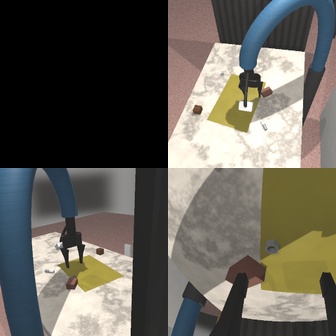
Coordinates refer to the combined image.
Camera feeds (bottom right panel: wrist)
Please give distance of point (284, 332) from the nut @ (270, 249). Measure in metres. 0.506 m
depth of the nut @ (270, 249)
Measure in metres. 0.159 m
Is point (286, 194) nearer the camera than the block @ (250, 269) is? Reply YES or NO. YES
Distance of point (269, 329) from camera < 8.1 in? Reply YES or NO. NO
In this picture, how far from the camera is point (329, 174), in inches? 3.2 in
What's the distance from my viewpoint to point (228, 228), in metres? 0.156 m
